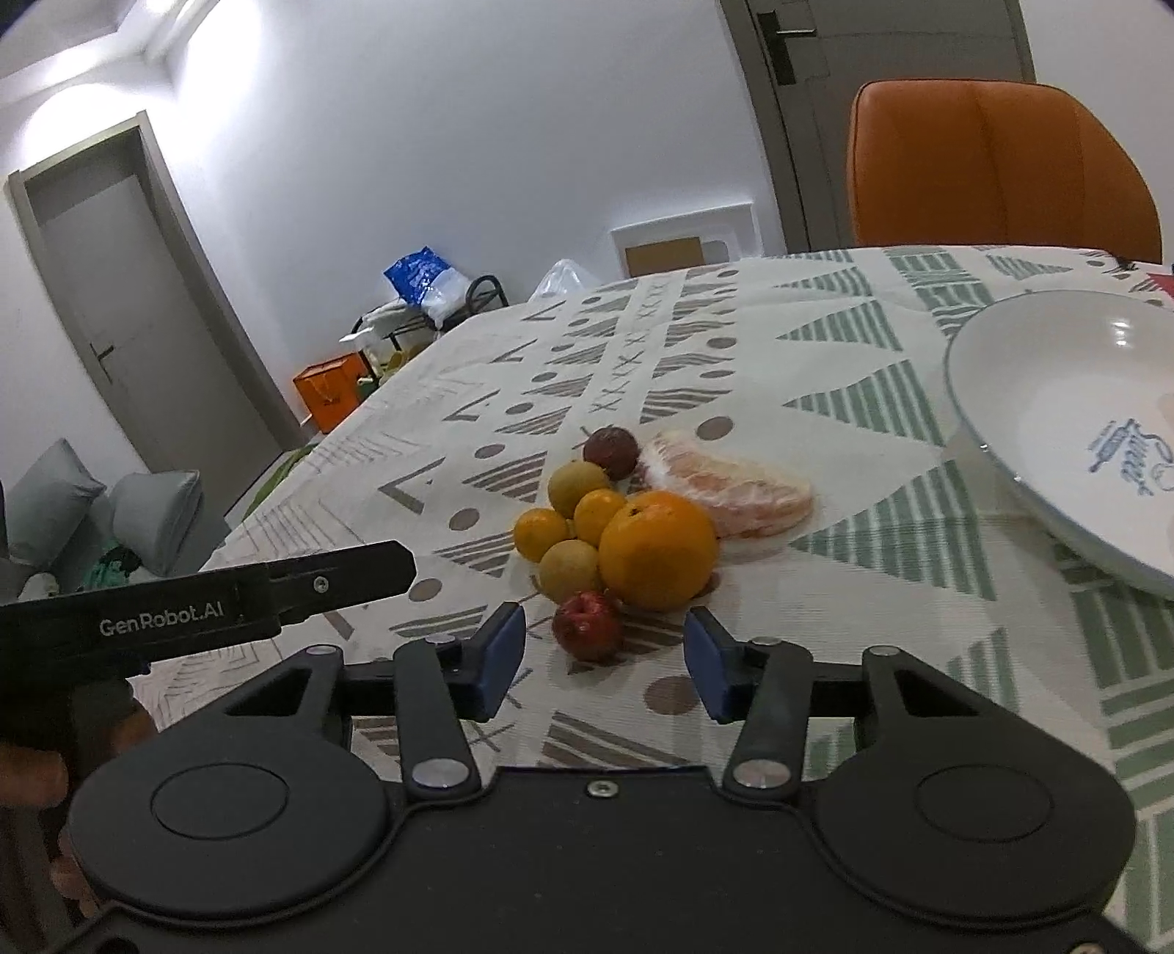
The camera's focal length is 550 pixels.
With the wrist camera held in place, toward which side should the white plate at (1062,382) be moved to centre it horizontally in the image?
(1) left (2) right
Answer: 1
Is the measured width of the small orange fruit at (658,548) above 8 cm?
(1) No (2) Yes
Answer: 1
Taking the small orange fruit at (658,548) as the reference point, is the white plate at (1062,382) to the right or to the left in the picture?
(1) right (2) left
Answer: 1
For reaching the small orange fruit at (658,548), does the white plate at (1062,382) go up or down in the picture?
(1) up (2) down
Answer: 2
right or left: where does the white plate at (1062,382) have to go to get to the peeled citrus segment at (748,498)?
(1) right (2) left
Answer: 2
